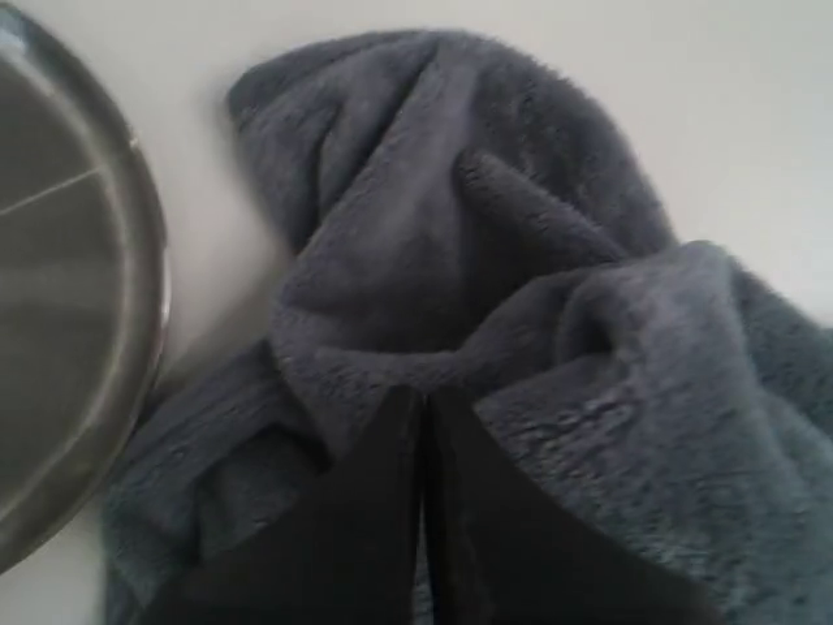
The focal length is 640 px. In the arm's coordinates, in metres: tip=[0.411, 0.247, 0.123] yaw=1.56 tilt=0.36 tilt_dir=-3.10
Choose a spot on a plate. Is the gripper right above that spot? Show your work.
Plate: pixel (82, 233)
Where the gripper would land: (419, 373)
Gap right in the picture ≈ -0.131 m
Gap up in the picture ≈ 0.052 m
Picture right, in the arm's axes = (cos(yaw), sin(yaw)) = (cos(1.56), sin(1.56)) = (0.011, 1.000)
Picture up, in the arm's axes = (-sin(yaw), cos(yaw)) = (-1.000, 0.011)
Move = gap right × picture right + gap up × picture up = -0.131 × (0.011, 1.000) + 0.052 × (-1.000, 0.011) = (-0.053, -0.130) m
Target = tip + move = (0.411, 0.247) + (-0.053, -0.130) = (0.358, 0.117) m
Length of the move = √((-0.053)² + (-0.130)²) = 0.140 m
Lined up (within 0.02 m)? 0.140 ≥ 0.02, so no
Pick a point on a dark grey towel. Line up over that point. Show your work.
Dark grey towel: pixel (473, 220)
Where the gripper would land: (419, 373)
Gap right in the picture ≈ 0.019 m
Gap up in the picture ≈ 0.059 m
Picture right, in the arm's axes = (cos(yaw), sin(yaw)) = (cos(1.56), sin(1.56)) = (0.011, 1.000)
Picture up, in the arm's axes = (-sin(yaw), cos(yaw)) = (-1.000, 0.011)
Move = gap right × picture right + gap up × picture up = 0.019 × (0.011, 1.000) + 0.059 × (-1.000, 0.011) = (-0.059, 0.020) m
Target = tip + move = (0.411, 0.247) + (-0.059, 0.020) = (0.352, 0.267) m
Length of the move = √((-0.059)² + 0.020²) = 0.062 m
Lined up already (within 0.02 m)? 0.062 ≥ 0.02, so no
